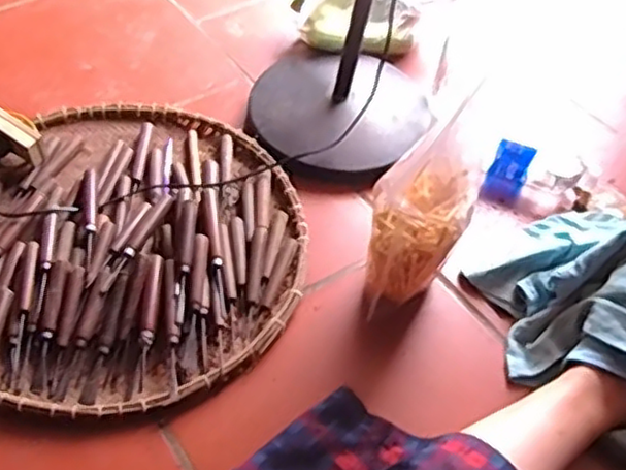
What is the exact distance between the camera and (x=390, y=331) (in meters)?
0.886

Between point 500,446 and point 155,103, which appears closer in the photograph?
point 500,446

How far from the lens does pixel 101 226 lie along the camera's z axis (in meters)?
0.904

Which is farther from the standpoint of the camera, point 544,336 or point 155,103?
point 155,103

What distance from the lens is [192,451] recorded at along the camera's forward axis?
75.6cm

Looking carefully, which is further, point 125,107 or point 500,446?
point 125,107

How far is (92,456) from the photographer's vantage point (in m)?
0.732

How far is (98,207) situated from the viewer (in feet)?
3.083

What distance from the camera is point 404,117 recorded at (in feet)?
3.590

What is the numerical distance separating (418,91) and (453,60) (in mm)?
68

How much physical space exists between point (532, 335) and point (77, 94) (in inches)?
30.43

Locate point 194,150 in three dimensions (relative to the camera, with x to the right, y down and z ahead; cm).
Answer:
(-17.5, -12.5, 102.9)

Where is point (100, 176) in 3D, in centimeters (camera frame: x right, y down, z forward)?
(-30.5, -8.5, 98.3)

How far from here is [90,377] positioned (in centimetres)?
78.7

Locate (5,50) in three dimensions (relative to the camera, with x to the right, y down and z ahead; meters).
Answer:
(-0.534, -0.323, 1.178)

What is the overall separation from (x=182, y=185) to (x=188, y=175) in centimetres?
3.0

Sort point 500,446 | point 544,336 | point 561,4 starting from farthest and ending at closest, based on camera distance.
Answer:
point 561,4, point 544,336, point 500,446

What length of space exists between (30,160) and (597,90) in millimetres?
915

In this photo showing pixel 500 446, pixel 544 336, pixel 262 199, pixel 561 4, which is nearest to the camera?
pixel 500 446

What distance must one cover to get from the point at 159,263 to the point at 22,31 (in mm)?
639

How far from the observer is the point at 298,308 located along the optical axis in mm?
883

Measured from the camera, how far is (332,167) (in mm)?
1024

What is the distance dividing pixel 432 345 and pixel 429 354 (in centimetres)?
1.3
